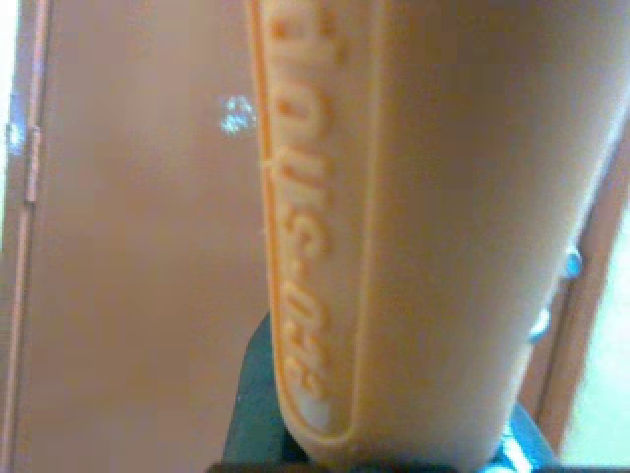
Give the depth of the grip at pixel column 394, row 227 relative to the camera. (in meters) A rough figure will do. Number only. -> 0.05
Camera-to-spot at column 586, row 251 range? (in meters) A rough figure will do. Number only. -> 0.56
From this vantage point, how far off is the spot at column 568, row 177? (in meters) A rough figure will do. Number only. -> 0.05
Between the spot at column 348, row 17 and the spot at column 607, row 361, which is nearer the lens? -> spot at column 348, row 17
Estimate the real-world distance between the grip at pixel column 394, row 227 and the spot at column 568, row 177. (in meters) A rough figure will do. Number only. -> 0.02
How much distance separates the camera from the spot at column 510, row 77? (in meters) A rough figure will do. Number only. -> 0.04
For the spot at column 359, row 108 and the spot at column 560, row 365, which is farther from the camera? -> spot at column 560, row 365
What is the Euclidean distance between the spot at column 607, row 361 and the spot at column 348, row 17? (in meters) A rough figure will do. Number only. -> 0.69
